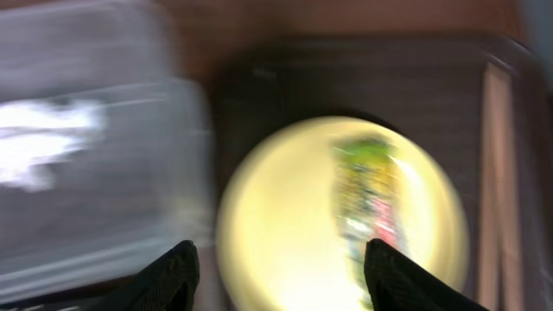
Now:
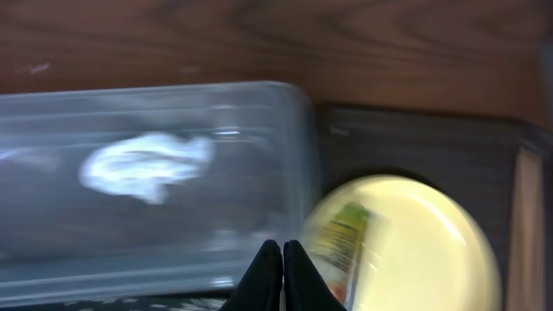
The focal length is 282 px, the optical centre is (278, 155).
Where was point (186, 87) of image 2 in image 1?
[65, 42]
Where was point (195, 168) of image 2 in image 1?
[83, 139]
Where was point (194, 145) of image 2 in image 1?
[76, 112]
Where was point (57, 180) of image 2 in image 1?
out of view
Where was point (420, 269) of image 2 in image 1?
[376, 226]
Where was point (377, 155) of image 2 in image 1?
[313, 97]
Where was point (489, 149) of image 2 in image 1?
[450, 73]
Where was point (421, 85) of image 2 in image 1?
[362, 4]
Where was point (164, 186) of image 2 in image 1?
[45, 166]
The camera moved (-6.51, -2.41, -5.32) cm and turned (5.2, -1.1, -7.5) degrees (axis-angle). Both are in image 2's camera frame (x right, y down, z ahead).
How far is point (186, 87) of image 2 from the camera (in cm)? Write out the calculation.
In image 1: (65, 42)
Lens distortion: small
With the camera's turn undone = (65, 42) rotated by (-5.2, 1.1, 7.5) degrees = (95, 47)
Shift in x = 95 − 186 = -91 px
Pixels from centre = 95 − 278 = -183 px
Depth = (focal length × move right − pixels from centre × move ahead) ÷ shift = (282 × (-6.51) − (-183) × (-5.32)) ÷ (-91) = (-1835.82 − 973.56) ÷ (-91) = -2809.38 ÷ (-91) = 30.9 cm
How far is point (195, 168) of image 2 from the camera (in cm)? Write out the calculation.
In image 1: (83, 139)
Lens distortion: small
With the camera's turn undone = (83, 139) rotated by (-5.2, 1.1, 7.5) degrees = (94, 140)
Shift in x = 94 − 195 = -101 px
Pixels from centre = 94 − 278 = -184 px
Depth = (focal length × move right − pixels from centre × move ahead) ÷ shift = (282 × (-6.51) − (-184) × (-5.32)) ÷ (-101) = (-1835.82 − 978.88) ÷ (-101) = -2814.7 ÷ (-101) = 27.9 cm
